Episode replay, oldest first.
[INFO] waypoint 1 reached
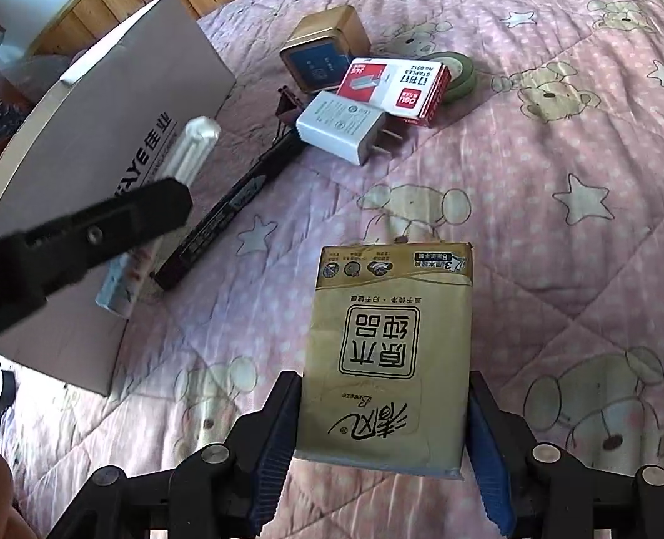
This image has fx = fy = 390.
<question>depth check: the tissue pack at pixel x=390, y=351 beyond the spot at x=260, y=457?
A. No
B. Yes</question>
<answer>B</answer>
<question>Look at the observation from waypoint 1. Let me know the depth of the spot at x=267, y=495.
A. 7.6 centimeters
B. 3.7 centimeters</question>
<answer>A</answer>
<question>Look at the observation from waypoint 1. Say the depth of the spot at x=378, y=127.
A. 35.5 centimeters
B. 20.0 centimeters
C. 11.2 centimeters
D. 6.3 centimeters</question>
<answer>B</answer>
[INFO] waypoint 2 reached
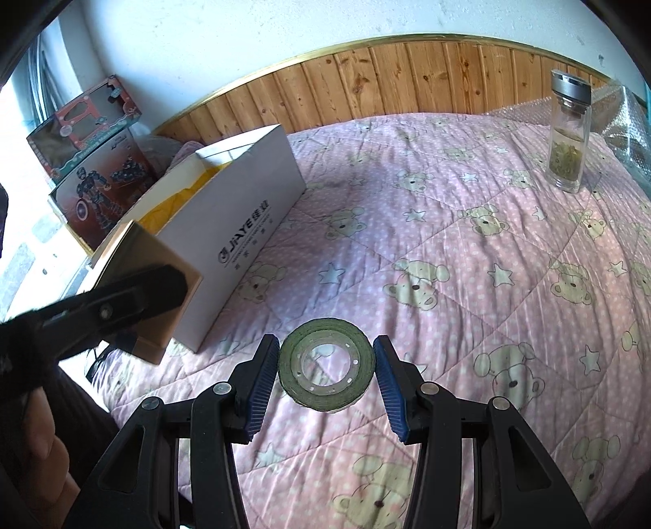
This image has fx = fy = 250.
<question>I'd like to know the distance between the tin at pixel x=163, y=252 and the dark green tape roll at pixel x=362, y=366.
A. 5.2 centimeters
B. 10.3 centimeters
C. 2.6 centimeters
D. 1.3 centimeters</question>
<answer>B</answer>
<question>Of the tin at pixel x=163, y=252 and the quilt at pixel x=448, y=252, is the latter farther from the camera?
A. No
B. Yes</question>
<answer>B</answer>
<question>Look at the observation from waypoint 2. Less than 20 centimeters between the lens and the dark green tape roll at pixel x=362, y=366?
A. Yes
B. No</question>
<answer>A</answer>
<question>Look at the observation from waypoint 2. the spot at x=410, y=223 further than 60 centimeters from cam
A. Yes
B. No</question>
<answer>B</answer>
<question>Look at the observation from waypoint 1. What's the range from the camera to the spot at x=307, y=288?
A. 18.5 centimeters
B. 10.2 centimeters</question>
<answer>A</answer>
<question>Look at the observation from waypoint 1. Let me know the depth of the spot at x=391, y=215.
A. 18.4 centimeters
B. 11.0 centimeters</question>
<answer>A</answer>
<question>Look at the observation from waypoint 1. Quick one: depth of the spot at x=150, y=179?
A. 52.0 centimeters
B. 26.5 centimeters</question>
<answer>B</answer>
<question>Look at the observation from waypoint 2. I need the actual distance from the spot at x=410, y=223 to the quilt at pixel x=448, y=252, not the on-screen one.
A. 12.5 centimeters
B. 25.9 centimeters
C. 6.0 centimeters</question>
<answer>C</answer>
